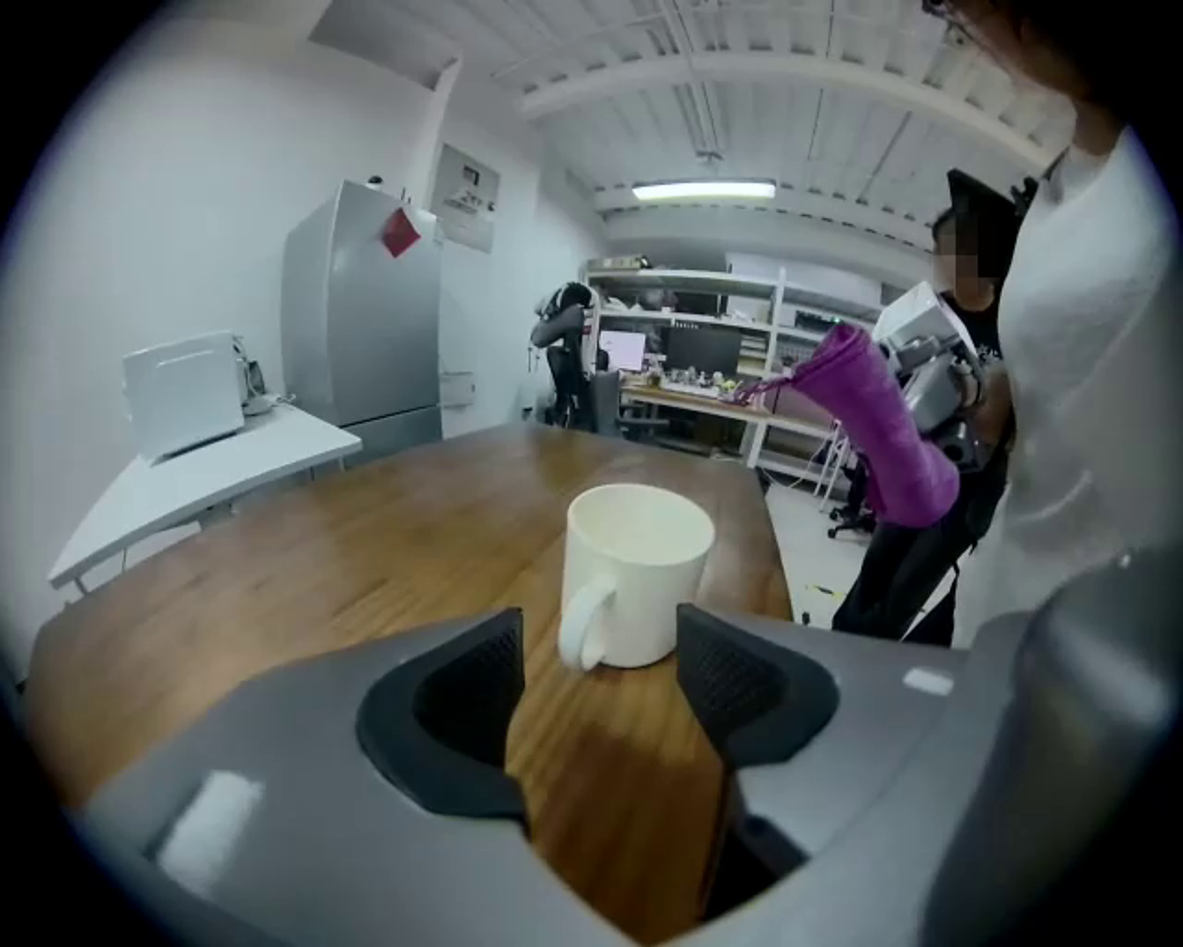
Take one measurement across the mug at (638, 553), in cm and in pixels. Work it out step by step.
Actual span ≈ 12.1 cm
Opposite edges: (631, 668), (643, 485)
Apparent span = √((643 − 631)² + (668 − 485)²) = 183 px
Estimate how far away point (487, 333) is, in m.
1.795
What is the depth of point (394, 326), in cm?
88.6
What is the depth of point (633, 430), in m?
1.362
